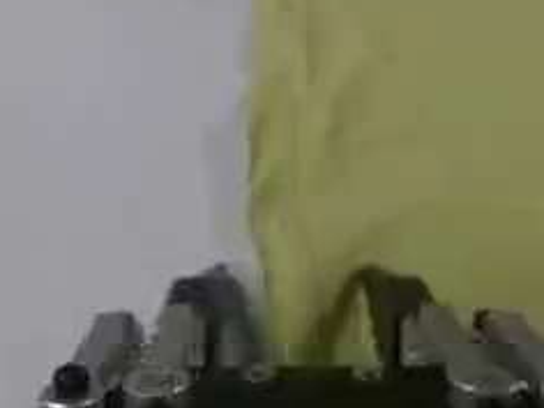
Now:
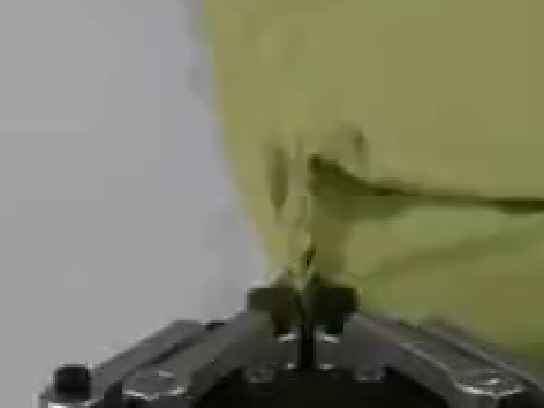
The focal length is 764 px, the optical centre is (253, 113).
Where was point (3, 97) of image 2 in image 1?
[5, 93]
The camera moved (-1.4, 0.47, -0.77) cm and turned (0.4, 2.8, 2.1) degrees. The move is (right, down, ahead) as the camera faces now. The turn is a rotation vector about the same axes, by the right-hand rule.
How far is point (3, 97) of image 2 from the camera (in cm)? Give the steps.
Same point in image 1: (5, 93)
Lens distortion: small
Corrected for the turn = (5, 93) rotated by (-0.4, -2.8, -2.1) degrees = (-37, 108)
Shift in x = -37 − 3 = -40 px
Pixels from centre = -37 − 253 = -290 px
Depth = (focal length × move right − pixels from centre × move ahead) ÷ shift = (764 × (-1.4) − (-290) × (-0.77)) ÷ (-40) = (-1069.6 − 223.3) ÷ (-40) = -1292.9 ÷ (-40) = 32.3 cm
